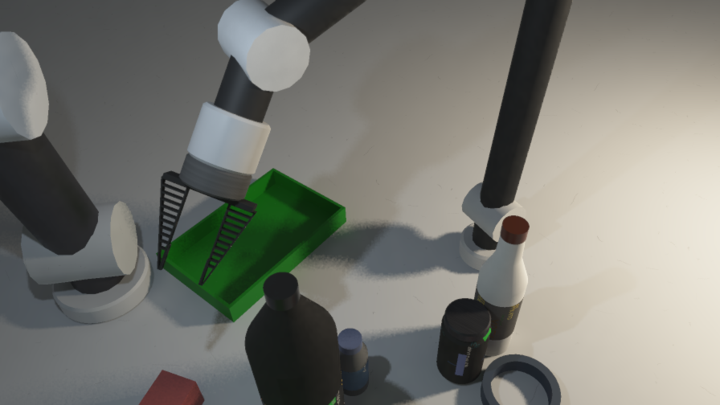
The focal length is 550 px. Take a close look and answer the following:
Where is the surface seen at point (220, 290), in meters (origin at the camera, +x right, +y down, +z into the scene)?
(-0.216, 0.137, 0.851)

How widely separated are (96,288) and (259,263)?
24.0 cm

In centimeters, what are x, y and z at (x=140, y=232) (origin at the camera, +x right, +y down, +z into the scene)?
(-38.1, 5.2, 95.0)

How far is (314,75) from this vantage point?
4.305 feet

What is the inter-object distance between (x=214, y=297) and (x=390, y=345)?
26.5 centimetres

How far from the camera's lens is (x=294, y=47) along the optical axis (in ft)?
1.651

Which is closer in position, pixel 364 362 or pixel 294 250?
pixel 364 362

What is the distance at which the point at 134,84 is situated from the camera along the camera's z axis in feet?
4.277

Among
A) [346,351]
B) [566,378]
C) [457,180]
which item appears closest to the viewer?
[346,351]

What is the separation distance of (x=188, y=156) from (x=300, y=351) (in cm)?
21.2

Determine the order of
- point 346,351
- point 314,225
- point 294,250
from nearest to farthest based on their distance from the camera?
point 346,351 < point 294,250 < point 314,225

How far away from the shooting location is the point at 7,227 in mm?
970

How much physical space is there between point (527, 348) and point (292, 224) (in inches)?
16.87

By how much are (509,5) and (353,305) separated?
3.644ft

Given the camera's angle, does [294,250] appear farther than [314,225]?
No

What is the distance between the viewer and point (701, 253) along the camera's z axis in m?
0.881

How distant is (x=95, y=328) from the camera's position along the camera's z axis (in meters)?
0.811

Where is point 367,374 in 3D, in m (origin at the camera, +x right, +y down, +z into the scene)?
(0.010, 0.222, 0.711)

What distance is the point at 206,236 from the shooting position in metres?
0.935

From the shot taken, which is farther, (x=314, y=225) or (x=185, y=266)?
(x=314, y=225)

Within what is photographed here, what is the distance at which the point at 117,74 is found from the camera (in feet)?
4.400

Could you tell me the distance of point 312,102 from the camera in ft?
4.027

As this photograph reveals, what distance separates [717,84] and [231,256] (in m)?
1.126
